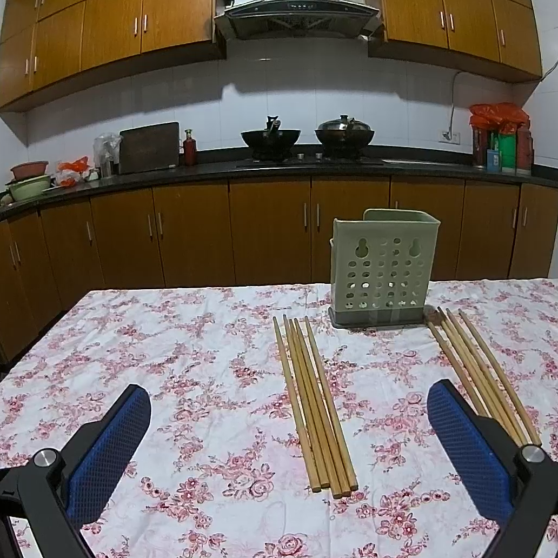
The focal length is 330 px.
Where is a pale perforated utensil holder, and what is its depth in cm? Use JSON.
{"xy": [382, 254], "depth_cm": 39.5}
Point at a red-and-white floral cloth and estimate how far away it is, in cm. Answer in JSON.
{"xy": [213, 535], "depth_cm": 17.9}
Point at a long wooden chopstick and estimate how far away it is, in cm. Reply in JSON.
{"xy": [505, 381], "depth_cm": 30.6}
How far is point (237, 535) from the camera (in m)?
0.180
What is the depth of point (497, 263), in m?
1.650
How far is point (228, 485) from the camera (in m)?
0.220
